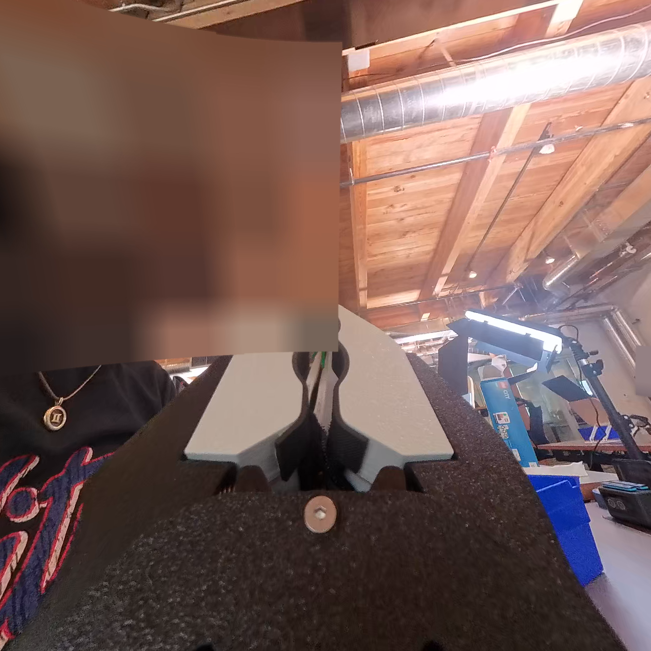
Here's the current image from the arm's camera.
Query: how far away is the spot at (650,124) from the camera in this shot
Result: 2.31 meters, roughly.
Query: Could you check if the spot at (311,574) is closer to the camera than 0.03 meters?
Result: No.
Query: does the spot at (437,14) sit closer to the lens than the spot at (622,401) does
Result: Yes.
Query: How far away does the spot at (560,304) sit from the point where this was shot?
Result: Approximately 4.72 meters.
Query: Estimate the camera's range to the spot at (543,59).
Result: About 1.53 meters.
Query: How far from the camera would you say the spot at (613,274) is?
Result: Its depth is about 4.24 meters.
